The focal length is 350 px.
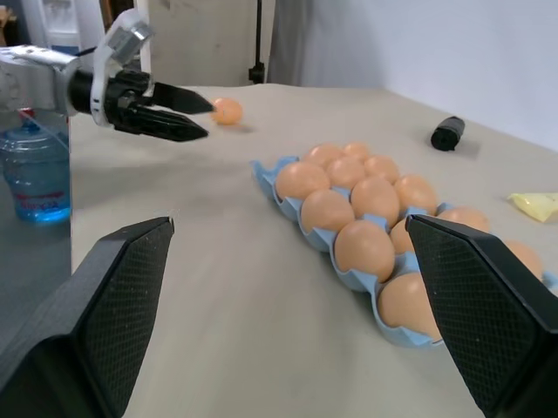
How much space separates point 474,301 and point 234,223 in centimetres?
25.7

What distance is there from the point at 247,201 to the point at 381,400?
0.720 feet

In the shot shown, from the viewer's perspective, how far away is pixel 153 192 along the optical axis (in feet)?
1.13

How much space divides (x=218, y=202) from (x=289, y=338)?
0.17 meters

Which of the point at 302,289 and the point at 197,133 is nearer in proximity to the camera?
the point at 302,289

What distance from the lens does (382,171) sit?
1.143ft

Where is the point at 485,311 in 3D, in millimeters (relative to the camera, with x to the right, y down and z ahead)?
(42, 21, 68)

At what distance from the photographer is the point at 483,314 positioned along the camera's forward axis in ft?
0.23

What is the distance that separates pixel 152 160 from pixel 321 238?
24.2 cm

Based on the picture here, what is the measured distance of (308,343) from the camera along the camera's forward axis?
0.21 metres

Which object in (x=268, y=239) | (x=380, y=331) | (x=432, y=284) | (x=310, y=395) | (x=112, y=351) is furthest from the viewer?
(x=268, y=239)

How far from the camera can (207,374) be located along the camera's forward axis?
0.18 meters

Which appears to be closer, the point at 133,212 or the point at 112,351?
the point at 112,351

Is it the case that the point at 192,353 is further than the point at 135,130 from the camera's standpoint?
No

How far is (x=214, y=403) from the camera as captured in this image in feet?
0.56

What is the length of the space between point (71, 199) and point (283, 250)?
201 millimetres

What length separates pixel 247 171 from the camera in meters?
0.41

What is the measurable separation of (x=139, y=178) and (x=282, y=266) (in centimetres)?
19.3

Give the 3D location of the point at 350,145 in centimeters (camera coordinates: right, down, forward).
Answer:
(8.8, -7.0, 39.5)

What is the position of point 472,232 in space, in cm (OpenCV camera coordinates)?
(4.7, 0.6, 8.0)

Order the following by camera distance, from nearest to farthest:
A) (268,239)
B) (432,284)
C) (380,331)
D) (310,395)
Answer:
(432,284), (310,395), (380,331), (268,239)

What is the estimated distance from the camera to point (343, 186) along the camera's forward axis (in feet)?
1.07

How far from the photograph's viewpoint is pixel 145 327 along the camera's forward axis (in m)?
0.08
